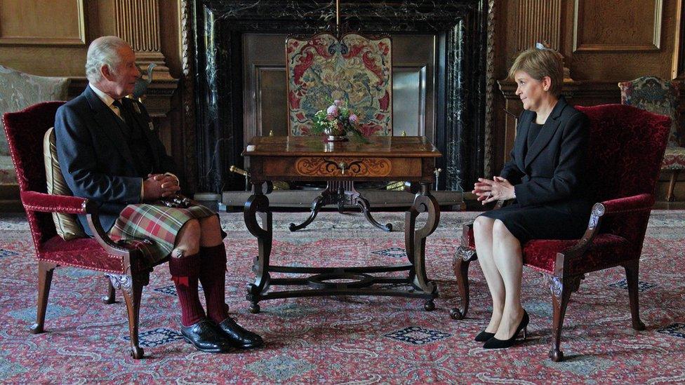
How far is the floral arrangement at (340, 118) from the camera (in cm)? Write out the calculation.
Opposite edges: (311, 119), (359, 119)
True span ≈ 24.3 cm
Span in pixels = 359 - 311 = 48 px
Focal length ≈ 730 px
Depth = focal length × true span / span in pixels = 730 × 24.3 / 48 = 369.6 cm
